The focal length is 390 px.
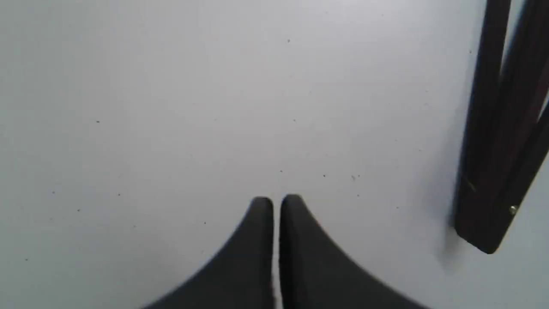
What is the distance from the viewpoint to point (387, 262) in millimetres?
215

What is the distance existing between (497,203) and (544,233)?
2.24 inches

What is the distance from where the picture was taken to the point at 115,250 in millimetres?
193

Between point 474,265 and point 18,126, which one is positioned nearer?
point 18,126

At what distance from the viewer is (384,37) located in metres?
0.193

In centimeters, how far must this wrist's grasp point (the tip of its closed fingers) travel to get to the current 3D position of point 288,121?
8.1

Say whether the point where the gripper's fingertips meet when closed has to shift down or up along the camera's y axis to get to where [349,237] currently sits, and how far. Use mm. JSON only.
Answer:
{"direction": "down", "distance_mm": 28}

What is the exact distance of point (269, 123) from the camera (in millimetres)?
193

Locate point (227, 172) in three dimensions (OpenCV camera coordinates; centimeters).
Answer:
(-2.1, 2.0, 19.4)

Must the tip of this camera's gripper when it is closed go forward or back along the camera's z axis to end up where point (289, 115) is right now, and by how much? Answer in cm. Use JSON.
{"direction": "forward", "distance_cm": 7.2}

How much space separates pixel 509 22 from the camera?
196 millimetres

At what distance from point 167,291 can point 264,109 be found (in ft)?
0.350

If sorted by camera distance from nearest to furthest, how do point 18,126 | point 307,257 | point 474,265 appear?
point 307,257, point 18,126, point 474,265

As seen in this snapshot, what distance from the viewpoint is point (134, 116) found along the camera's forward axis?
183mm

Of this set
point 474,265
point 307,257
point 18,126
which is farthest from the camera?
point 474,265

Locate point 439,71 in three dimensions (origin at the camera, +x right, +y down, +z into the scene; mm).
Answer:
(87, -31, 200)

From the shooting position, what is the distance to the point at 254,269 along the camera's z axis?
7.5cm

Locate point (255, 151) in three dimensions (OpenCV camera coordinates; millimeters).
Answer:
(-7, 10, 194)

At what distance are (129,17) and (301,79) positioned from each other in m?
0.084

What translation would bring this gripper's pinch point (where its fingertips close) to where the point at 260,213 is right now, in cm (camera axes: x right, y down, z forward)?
(-0.4, -0.8, -2.0)

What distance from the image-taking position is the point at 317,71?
19.1 centimetres

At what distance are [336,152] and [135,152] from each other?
0.328 ft

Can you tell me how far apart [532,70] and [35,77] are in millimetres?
235

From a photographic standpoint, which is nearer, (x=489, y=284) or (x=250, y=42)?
(x=250, y=42)

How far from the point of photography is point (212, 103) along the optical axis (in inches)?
7.36

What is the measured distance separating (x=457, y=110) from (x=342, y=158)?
66 millimetres
